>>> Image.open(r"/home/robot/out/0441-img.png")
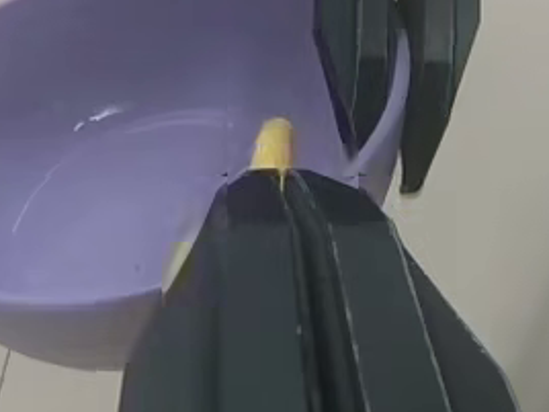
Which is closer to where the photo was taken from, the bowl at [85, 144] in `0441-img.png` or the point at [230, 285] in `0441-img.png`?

The point at [230, 285] in `0441-img.png` is the nearer one.

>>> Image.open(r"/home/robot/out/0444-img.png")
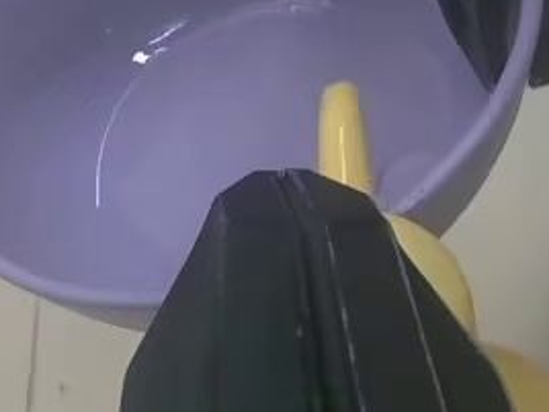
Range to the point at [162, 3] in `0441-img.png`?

Depth: 22.8 centimetres.

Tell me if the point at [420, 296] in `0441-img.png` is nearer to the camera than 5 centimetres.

no

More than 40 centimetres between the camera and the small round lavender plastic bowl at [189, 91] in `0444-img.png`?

no

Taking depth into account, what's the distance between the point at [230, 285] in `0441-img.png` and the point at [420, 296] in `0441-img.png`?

Estimated: 1.6 centimetres.

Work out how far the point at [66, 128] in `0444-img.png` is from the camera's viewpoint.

Around 20.1 centimetres.

